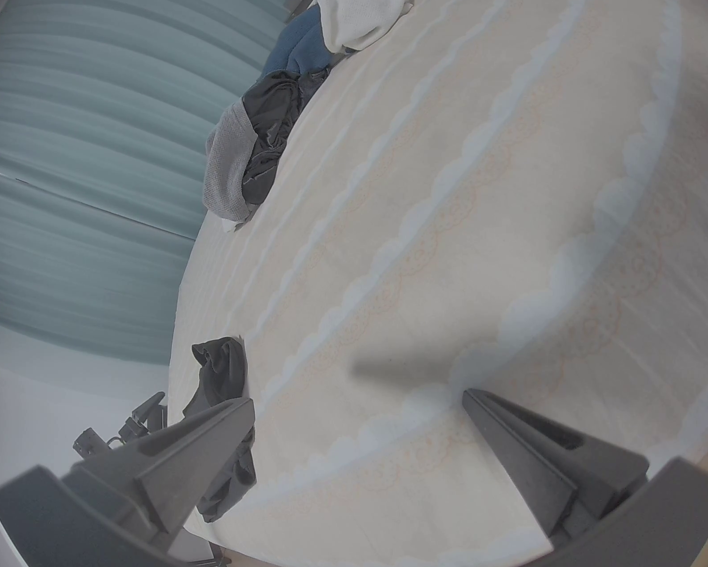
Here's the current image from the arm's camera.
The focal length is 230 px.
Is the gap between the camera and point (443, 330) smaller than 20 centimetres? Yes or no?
Yes

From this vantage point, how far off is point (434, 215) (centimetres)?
11.6 centimetres

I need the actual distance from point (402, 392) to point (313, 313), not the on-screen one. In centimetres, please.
9.0 centimetres

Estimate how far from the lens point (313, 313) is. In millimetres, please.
170 millimetres

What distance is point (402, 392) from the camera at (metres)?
0.103 metres

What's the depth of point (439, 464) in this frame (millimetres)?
80 millimetres

